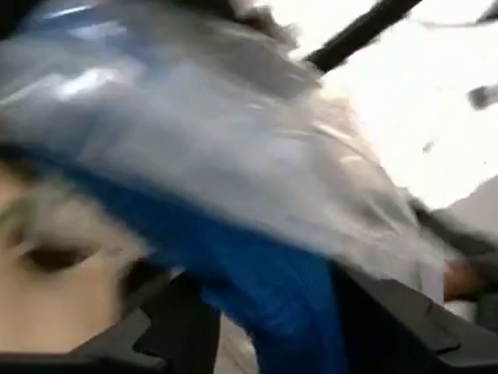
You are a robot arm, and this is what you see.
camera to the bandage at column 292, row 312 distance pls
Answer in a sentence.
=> It's roughly 86 mm from the lens.
